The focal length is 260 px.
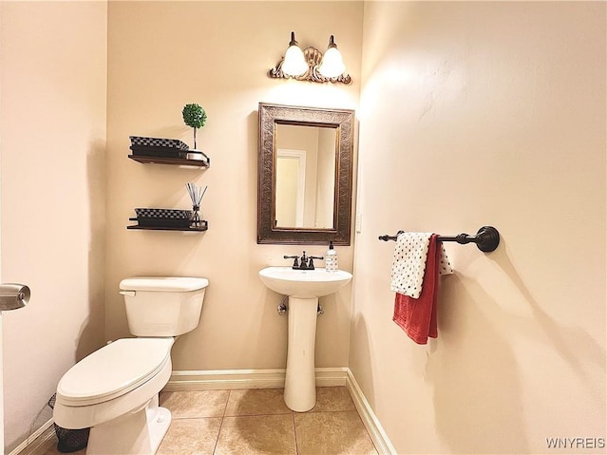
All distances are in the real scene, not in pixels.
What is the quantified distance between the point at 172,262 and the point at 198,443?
0.96 metres

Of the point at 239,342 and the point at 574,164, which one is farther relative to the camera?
the point at 239,342

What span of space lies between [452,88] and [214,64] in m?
1.42

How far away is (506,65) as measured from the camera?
2.15 ft

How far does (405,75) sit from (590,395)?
3.91 ft

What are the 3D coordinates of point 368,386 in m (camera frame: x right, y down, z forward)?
(0.36, 0.88, 1.43)

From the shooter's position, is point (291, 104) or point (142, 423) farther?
point (291, 104)

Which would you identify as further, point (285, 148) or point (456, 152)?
point (285, 148)

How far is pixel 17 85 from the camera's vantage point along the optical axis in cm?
106

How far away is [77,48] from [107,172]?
634 millimetres

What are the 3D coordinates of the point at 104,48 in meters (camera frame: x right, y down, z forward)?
(-1.18, -1.06, 1.54)

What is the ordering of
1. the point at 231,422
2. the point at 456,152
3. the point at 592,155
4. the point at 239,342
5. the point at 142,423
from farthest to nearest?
the point at 239,342, the point at 231,422, the point at 142,423, the point at 456,152, the point at 592,155

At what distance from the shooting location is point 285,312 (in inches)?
67.2

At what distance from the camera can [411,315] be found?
86 cm

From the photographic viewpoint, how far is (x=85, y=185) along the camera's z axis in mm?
1435

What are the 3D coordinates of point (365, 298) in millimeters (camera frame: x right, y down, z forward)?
(362, 418, 1522)

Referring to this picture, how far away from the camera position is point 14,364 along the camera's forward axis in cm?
107

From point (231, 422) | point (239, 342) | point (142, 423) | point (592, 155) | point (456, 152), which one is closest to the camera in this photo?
point (592, 155)

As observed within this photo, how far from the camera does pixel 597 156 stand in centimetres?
47

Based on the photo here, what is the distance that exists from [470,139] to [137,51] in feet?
6.19

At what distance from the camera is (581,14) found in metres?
0.50

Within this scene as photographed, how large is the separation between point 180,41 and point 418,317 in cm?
199

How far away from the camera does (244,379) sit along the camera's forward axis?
171cm
